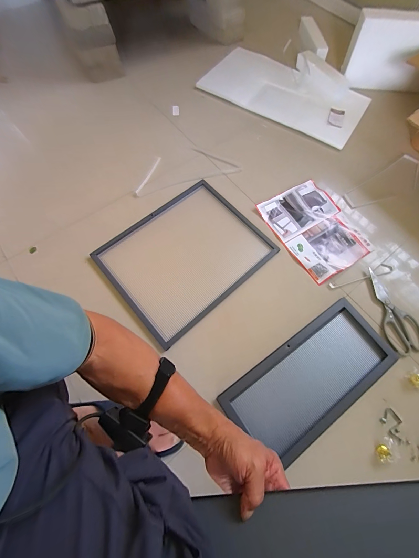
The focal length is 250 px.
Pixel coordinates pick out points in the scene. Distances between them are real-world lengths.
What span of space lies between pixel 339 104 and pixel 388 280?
2.119ft

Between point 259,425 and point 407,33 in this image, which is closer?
point 259,425

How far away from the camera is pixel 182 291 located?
0.633 metres

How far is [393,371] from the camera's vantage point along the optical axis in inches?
19.83

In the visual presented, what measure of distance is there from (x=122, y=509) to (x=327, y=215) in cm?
70.1

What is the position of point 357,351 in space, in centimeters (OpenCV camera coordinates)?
(33.0, 16.0, 52.6)

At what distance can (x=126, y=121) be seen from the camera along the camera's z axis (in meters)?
0.941

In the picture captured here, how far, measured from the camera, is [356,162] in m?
0.708

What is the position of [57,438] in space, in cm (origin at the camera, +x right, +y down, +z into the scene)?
(-16.1, 17.1, 30.4)

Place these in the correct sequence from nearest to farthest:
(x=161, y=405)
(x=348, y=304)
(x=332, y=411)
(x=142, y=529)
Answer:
(x=142, y=529)
(x=161, y=405)
(x=332, y=411)
(x=348, y=304)

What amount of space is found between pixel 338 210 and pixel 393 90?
24.66 inches

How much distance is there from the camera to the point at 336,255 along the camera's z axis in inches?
24.19

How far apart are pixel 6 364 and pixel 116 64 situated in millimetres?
1106

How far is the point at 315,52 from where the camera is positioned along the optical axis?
33.13 inches

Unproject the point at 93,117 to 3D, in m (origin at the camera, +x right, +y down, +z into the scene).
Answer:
(-0.434, -0.621, 0.983)

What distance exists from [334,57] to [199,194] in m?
1.213

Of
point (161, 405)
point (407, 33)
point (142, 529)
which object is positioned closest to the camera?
point (142, 529)

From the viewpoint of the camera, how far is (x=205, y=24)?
97.7 cm

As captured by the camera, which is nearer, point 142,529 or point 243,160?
point 142,529

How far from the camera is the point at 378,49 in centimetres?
71.9

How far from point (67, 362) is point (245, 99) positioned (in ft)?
3.058

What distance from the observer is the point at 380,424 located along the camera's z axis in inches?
19.05

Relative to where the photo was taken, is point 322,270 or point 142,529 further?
point 322,270
